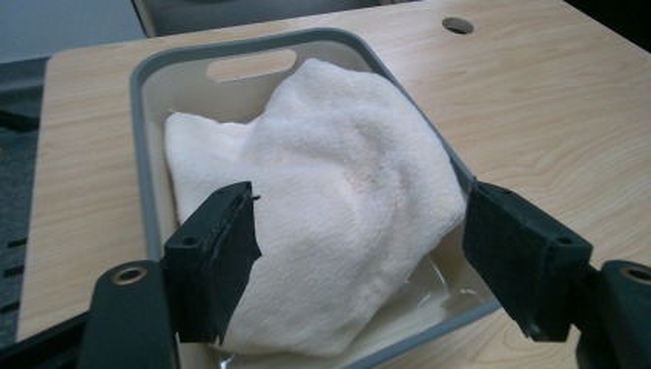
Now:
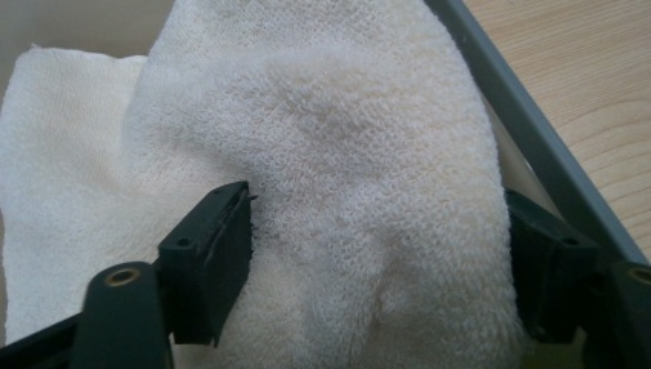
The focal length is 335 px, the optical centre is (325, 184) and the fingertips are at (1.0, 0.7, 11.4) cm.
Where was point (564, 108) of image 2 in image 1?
[475, 167]
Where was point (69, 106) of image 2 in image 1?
[204, 141]
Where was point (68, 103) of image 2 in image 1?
[203, 139]
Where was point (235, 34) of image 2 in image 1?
[320, 105]
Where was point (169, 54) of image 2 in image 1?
[282, 113]
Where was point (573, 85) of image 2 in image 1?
[479, 156]
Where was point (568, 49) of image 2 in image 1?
[476, 137]
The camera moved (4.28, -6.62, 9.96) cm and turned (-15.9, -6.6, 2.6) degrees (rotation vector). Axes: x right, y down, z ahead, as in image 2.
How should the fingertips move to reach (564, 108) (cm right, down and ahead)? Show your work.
Match in image 1: (475, 167)
Lens distortion: small
Without the rotation = (475, 167) rotated by (15.9, 6.6, -2.6) degrees = (532, 57)
Parallax in y = 57 - 108 = -51 px
Pixels from centre = 57 - 184 = -127 px
Depth = (focal length * move down - pixels from centre * move ahead) / parallax = (335 * (-6.62) - (-127) * 9.96) / (-51) = (-2217.7 - (-1264.92)) / (-51) = -952.78 / (-51) = 18.7 cm
Right of the camera ≈ 13.5 cm
Down from the camera ≈ -4.3 cm
Offset = (right, down, depth) - fingertips = (13.5, -4.3, 18.7) - (1.0, 0.7, 11.4) = (12.5, -5.0, 7.3) cm
Would the fingertips close on that exact spot? no
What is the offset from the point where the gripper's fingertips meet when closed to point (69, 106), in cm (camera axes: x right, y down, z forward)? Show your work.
Match in image 1: (204, 141)
Lens distortion: small
Without the rotation = (204, 141) rotated by (15.9, 6.6, -2.6) degrees = (235, 49)
Parallax in x = 235 - 69 = 166 px
Pixels from centre = 235 - 325 = -90 px
Depth = (focal length * move right - pixels from centre * move ahead) / parallax = (335 * 4.28 - (-90) * 9.96) / 166 = (1433.8 - (-896.4)) / 166 = 2330.2 / 166 = 14.0 cm
Right of the camera = (x - centre x) * depth / focal length = (69 - 325) * 14.0 / 335 = -10.7 cm
Down from the camera = (y - centre y) * depth / focal length = (106 - 184) * 14.0 / 335 = -3.3 cm
Offset = (right, down, depth) - fingertips = (-10.7, -3.3, 14.0) - (1.0, 0.7, 11.4) = (-11.7, -4.0, 2.6) cm
Would the fingertips close on that exact spot? no
